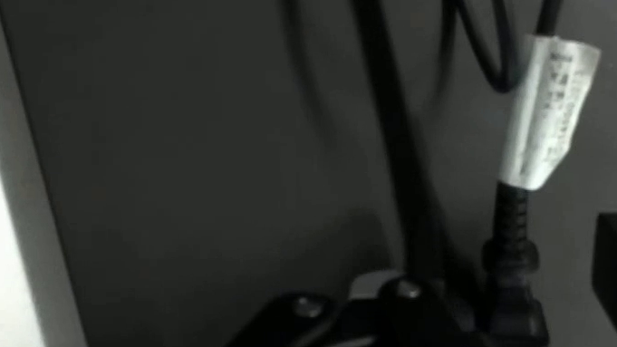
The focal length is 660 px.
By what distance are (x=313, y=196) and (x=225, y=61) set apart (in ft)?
0.14

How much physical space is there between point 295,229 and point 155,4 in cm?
6.7

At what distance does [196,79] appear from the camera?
0.577ft

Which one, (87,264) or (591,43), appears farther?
(591,43)

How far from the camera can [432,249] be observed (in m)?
0.14

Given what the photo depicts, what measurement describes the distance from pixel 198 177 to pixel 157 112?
0.02 meters

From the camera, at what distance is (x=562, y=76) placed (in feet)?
0.46

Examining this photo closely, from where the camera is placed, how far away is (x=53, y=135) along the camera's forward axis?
171mm

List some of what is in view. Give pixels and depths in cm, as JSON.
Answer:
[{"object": "flat black slab", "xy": [179, 138], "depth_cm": 17.5}, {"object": "white tag", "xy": [549, 110], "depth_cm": 14.3}, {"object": "dark plug", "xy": [513, 315], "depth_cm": 15.9}]

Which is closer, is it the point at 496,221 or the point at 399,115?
the point at 496,221

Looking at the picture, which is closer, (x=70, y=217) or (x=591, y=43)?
(x=70, y=217)

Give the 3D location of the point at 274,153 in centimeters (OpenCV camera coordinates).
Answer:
(-0.9, -0.5, 17.8)

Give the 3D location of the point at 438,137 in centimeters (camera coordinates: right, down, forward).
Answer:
(3.7, -1.0, 18.4)

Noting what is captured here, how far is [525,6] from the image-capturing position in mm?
189

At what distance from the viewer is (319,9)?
18.1cm

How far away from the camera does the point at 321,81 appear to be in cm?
18.0

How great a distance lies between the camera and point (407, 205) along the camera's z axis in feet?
0.60
